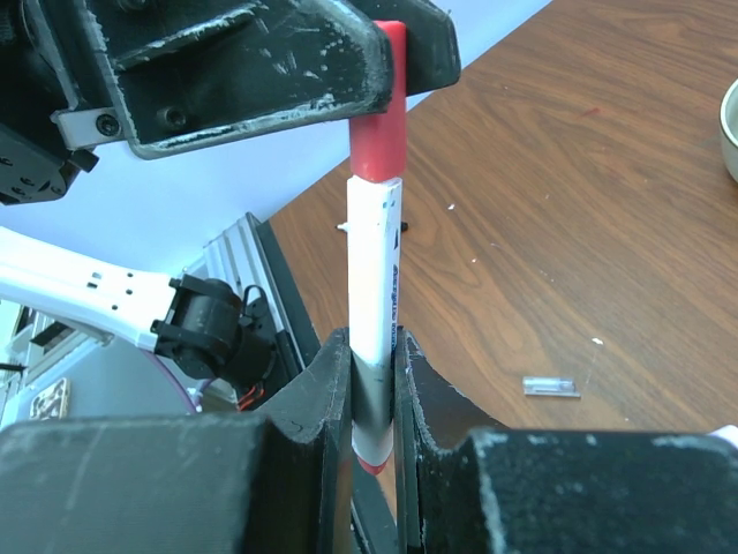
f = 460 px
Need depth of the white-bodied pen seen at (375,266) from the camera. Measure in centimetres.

Approximately 10.7 cm.

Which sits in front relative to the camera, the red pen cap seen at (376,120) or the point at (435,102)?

Going with the red pen cap seen at (376,120).

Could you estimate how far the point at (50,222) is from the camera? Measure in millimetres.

About 625 mm from the camera.

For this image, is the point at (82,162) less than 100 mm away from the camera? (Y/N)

N

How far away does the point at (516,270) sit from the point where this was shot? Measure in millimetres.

About 453 mm from the camera.

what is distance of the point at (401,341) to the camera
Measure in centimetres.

It's 12.9 cm away.

